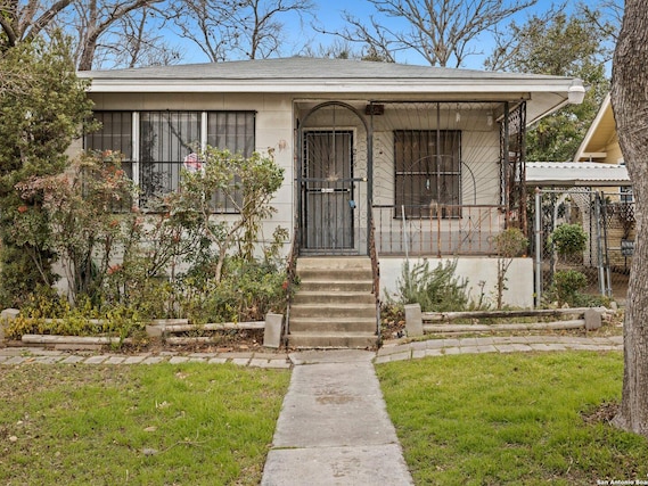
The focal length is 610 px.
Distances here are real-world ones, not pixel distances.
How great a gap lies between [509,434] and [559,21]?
23179 millimetres

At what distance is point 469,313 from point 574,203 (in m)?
10.0

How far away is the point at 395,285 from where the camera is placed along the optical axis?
29.7 ft

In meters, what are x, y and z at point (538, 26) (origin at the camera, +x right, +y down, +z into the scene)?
(8.47, -8.56, 24.05)

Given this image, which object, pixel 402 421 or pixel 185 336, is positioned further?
pixel 185 336

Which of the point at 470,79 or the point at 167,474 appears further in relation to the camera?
the point at 470,79

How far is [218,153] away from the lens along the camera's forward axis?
26.9 ft

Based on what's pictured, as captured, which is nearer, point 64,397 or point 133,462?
point 133,462

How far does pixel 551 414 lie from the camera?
4397 millimetres

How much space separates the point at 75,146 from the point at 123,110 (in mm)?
913

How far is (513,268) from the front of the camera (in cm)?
909

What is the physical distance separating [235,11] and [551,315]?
16.2m

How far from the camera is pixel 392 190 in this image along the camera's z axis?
10637 mm

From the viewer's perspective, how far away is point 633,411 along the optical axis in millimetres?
3911

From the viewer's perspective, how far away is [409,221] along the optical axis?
1049 centimetres

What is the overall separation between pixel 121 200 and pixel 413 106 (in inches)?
196

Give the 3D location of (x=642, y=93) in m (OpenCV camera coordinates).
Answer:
(2.05, -0.96, 3.90)

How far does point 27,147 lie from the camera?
25.9ft

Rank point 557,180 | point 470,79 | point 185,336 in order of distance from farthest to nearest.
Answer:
point 557,180 → point 470,79 → point 185,336

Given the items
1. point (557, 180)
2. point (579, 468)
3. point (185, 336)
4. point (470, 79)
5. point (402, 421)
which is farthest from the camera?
point (557, 180)

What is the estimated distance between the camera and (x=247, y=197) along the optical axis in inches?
334

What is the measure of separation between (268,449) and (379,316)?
376 cm

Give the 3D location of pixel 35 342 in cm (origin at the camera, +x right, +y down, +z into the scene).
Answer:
(-348, 120, 741)
